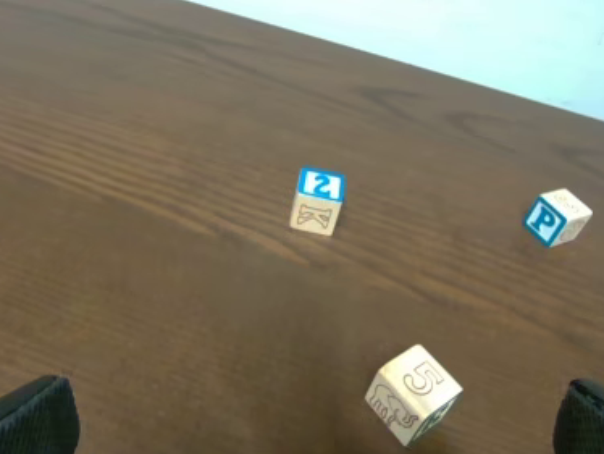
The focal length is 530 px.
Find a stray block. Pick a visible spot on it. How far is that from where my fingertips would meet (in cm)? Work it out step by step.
Where the fingertips would meet: at (307, 406), depth ≈ 9.5 cm
Stray block: at (320, 184), depth ≈ 33.5 cm
Ahead = object depth - fingertip depth = 33.5 - 9.5 = 24.0 cm
Right of the fingertips ≈ 0.6 cm
Down from the fingertips ≈ -5.6 cm
Distance = √(ahead² + right² + down²) = √(24.0² + 0.6² + (-5.6)²) = 24.7 cm
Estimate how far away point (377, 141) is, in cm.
45.2
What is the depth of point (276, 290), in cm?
30.6
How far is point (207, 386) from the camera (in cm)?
25.2
